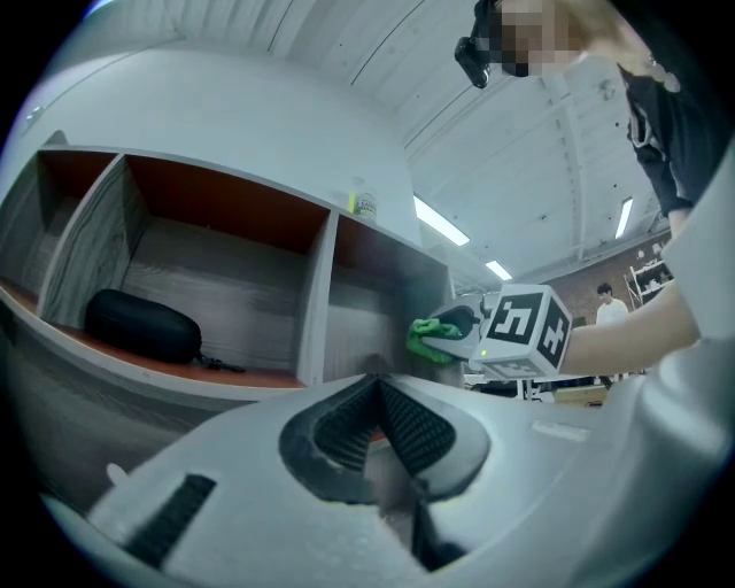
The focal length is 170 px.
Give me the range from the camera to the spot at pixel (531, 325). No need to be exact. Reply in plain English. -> The spot at pixel (531, 325) appears at a camera distance of 11 cm.
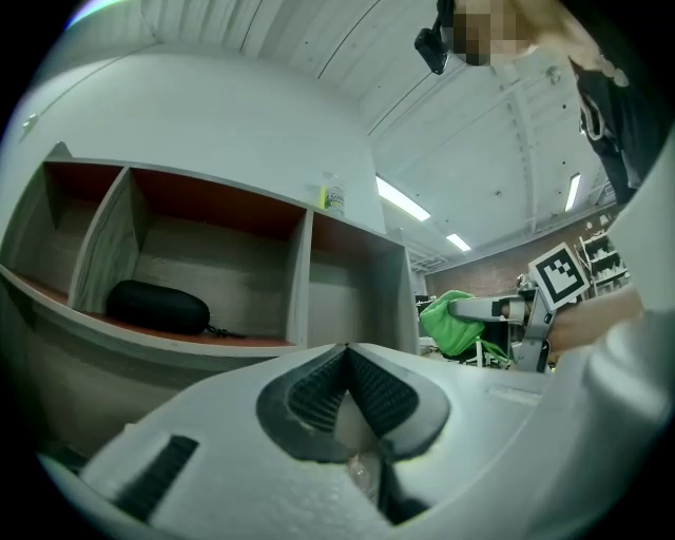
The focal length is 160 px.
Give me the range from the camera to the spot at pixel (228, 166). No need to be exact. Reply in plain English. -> The spot at pixel (228, 166) appears at a camera distance of 31 cm.
